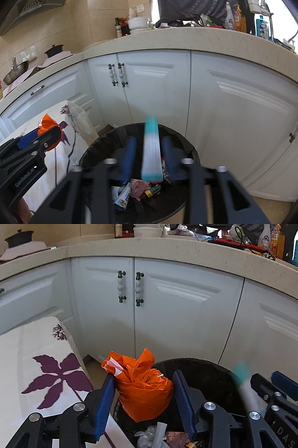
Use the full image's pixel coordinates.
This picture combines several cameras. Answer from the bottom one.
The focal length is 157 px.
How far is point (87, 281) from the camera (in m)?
0.645
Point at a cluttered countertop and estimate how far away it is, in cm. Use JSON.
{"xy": [193, 250], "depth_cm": 32.5}
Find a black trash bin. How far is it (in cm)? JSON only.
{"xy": [213, 378], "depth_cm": 32.8}
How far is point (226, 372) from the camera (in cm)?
30.5
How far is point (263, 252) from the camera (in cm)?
39.8
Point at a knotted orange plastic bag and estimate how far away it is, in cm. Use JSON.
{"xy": [141, 391], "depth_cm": 9.9}
